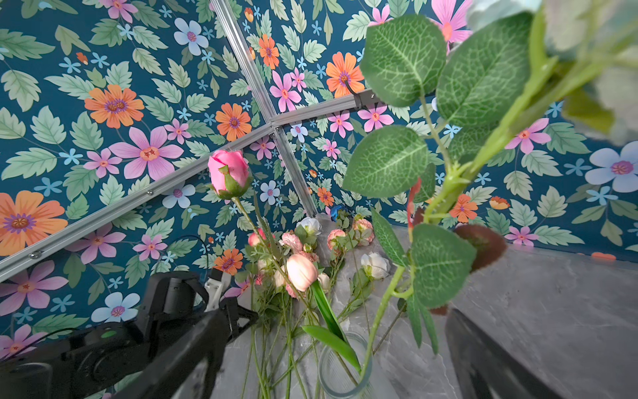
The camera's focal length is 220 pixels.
Measure the straight-line distance from point x=129, y=291 to point x=263, y=358.
[A] 65.3 centimeters
[B] 38.6 centimeters
[B] 38.6 centimeters
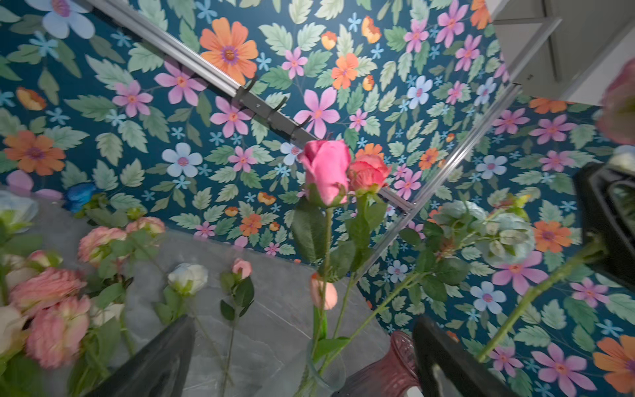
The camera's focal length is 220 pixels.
Measure the straight-line distance from point x=382, y=242 to point x=235, y=311.
[A] 48.4 centimeters
[B] 70.9 centimeters
[C] 103.9 centimeters
[B] 70.9 centimeters
